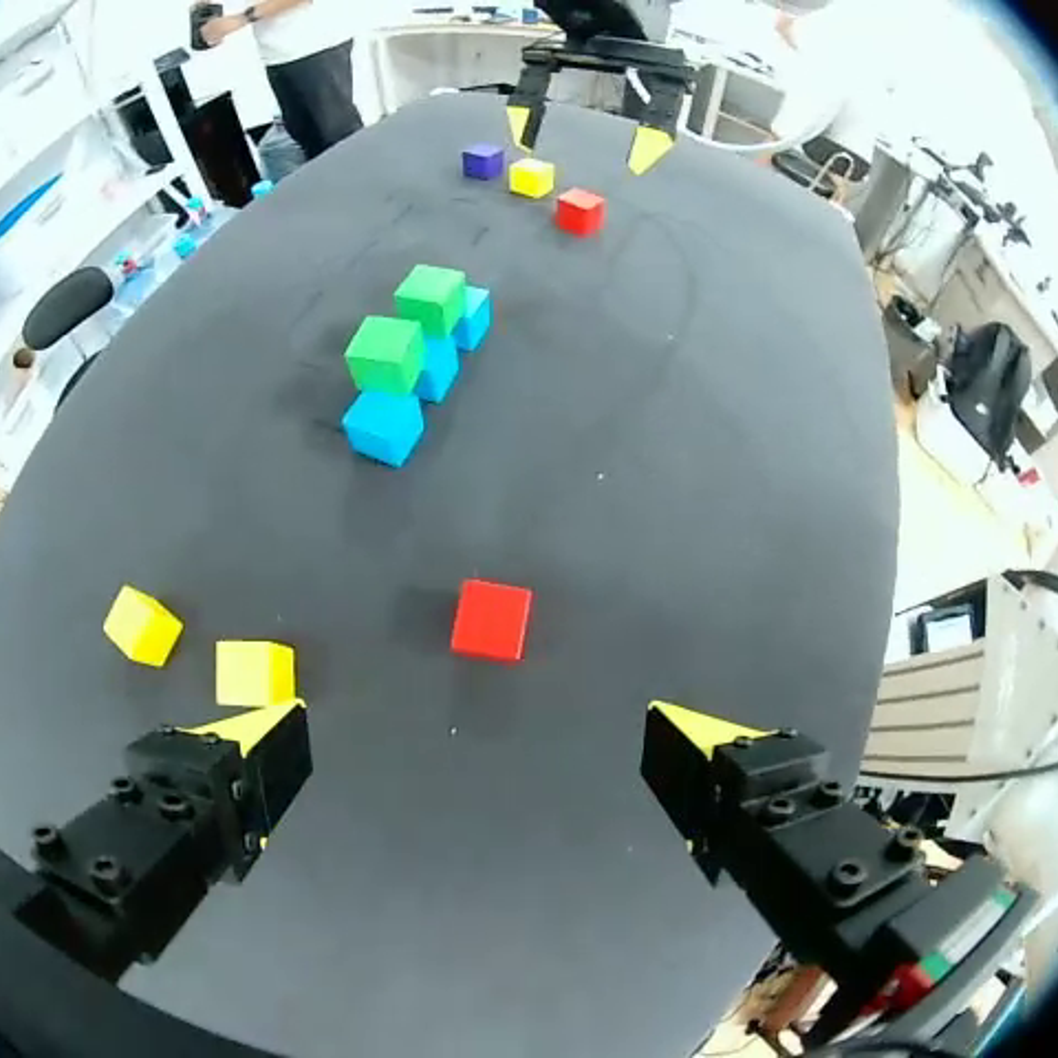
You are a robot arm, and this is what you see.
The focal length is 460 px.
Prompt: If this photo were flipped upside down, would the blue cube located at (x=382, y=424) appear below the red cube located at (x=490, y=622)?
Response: Yes

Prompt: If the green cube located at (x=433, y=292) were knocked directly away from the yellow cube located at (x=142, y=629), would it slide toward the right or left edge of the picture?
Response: Right

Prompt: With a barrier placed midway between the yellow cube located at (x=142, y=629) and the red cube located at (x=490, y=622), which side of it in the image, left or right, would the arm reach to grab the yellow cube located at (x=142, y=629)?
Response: Left

